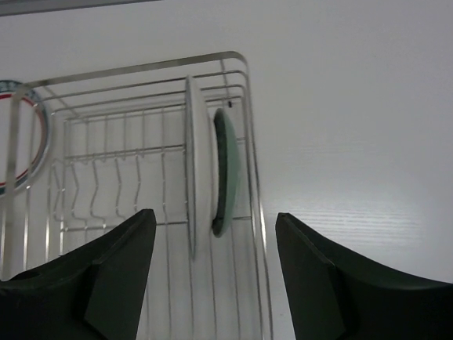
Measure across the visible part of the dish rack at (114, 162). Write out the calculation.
Real span ≈ 32.7 cm
Opposite edges: (1, 225), (259, 204)
Apparent span = √((259 - 1)² + (225 - 204)²) = 259 px
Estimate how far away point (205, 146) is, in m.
0.26
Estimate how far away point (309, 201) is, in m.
0.42
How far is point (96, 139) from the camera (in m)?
0.48
